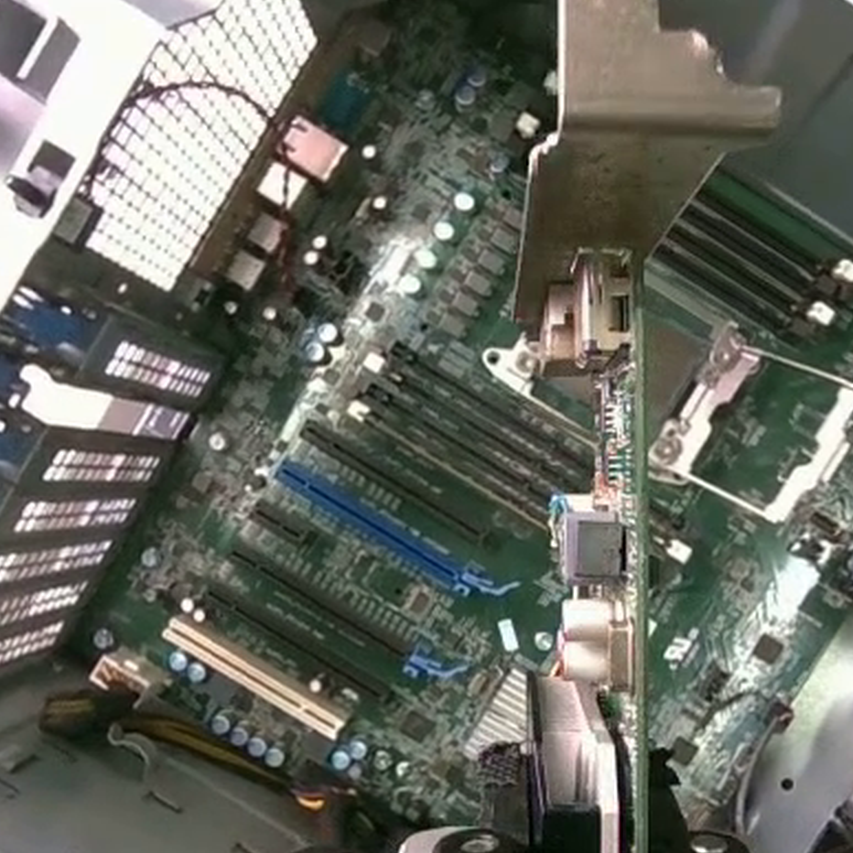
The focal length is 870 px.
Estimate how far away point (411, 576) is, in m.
0.38
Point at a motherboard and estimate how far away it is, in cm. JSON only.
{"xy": [344, 585], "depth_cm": 37.8}
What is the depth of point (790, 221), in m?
0.37
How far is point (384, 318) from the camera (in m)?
0.37
